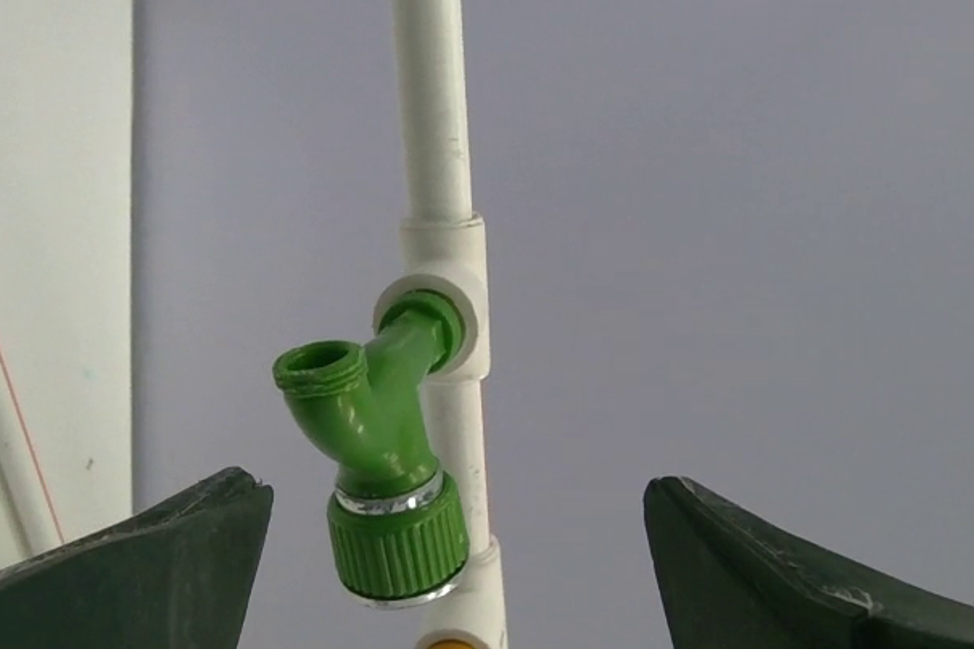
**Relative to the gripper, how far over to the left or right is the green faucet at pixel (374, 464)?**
Left 20 mm

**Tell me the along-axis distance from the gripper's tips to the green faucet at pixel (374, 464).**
About 11 mm

